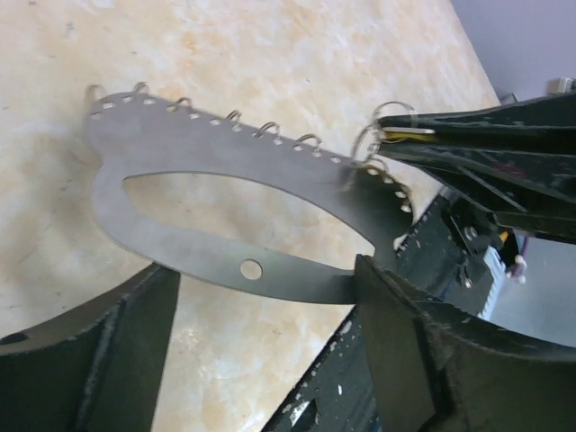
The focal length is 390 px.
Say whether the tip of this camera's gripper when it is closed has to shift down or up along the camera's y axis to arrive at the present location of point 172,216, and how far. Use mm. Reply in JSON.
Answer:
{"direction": "up", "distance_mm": 19}

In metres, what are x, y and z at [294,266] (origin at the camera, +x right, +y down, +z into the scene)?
(0.002, 0.018, 0.141)

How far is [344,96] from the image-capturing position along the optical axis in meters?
0.340

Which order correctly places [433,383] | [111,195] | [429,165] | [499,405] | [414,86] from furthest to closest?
[414,86]
[429,165]
[111,195]
[433,383]
[499,405]

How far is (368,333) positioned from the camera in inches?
5.16

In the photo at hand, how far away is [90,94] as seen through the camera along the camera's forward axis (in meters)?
0.190

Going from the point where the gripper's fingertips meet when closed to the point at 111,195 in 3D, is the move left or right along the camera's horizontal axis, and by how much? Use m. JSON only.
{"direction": "left", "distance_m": 0.054}

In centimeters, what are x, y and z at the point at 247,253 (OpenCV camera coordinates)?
(-1.5, 1.3, 13.8)

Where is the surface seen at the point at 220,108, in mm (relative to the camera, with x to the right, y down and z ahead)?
(-43, -68, 245)

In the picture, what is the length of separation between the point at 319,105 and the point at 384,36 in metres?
0.171

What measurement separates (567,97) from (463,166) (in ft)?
0.140

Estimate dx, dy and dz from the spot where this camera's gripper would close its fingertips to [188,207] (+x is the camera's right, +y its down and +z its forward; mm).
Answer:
(-46, -24, 62)

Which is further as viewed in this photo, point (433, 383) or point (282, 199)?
point (282, 199)

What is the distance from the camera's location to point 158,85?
0.218m

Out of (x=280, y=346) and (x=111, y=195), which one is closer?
(x=111, y=195)

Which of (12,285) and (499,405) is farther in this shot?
(12,285)

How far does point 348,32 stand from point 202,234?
0.313m

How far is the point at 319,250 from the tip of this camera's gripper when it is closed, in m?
0.126

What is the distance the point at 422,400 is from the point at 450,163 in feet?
0.388

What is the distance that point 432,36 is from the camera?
51.3 cm

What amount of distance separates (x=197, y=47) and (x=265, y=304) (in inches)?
6.57

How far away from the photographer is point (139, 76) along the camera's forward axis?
211 mm

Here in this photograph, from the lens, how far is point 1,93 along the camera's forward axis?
16.3 cm

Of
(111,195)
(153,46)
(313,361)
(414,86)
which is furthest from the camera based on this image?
(414,86)

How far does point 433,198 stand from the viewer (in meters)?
0.398

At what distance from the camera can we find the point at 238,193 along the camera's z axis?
9.32 inches

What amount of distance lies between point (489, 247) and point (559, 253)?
0.253 metres
